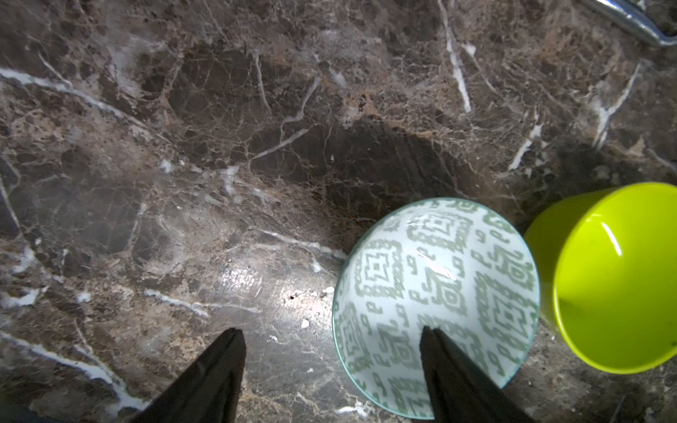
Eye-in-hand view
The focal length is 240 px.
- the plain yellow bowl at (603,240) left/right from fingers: right by 21 centimetres
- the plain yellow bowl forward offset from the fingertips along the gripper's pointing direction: 9 centimetres
